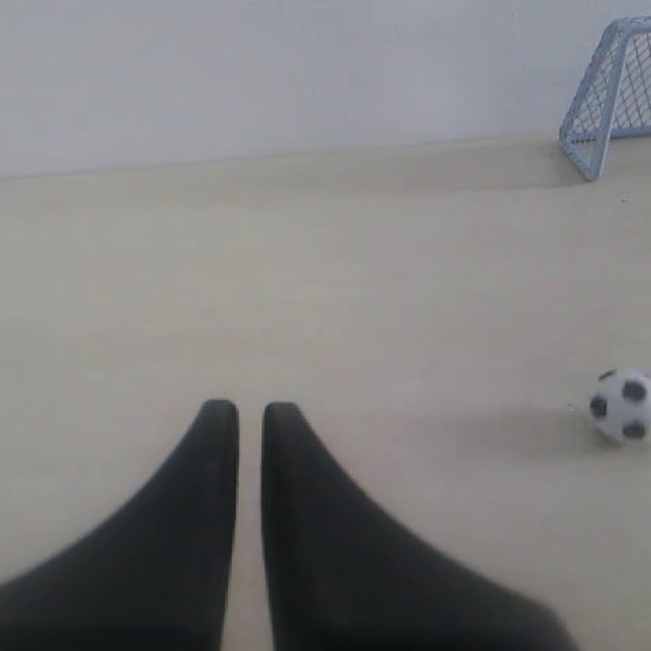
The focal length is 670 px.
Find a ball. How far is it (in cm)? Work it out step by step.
Position in the image: (629, 406)
Edge pixels: (611, 441), (645, 374)
Apparent size = √((645 − 611)² + (441 − 374)²) = 75 px
Actual size ≈ 3.6 cm
Depth = focal length × actual size / apparent size = 670 × 3.6 / 75 = 32.2 cm
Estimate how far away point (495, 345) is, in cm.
40.0
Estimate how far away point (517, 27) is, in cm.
60.1
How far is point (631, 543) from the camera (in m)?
0.284
